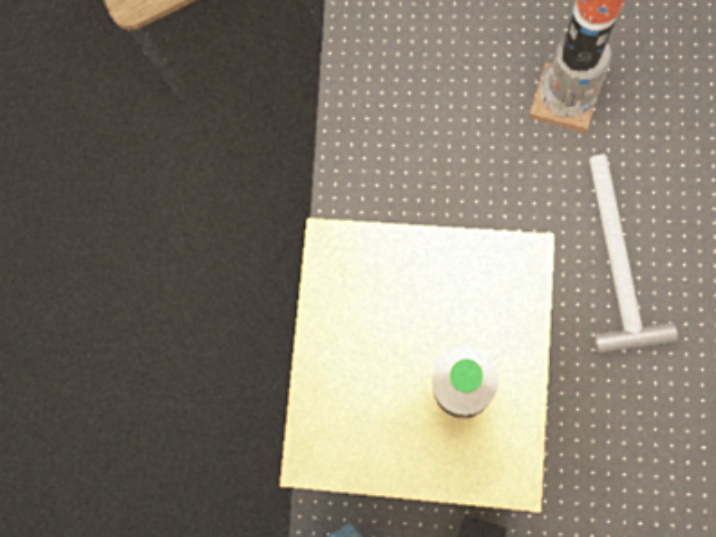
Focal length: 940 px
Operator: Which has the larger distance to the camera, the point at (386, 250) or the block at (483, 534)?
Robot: the block at (483, 534)
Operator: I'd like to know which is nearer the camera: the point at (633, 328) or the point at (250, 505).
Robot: the point at (633, 328)
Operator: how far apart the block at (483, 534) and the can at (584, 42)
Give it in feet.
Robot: 2.2 feet
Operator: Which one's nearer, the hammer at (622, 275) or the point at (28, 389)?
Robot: the hammer at (622, 275)
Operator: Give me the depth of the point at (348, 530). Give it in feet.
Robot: 4.1 feet
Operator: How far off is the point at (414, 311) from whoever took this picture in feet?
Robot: 3.3 feet
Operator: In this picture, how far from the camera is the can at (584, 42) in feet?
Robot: 3.9 feet
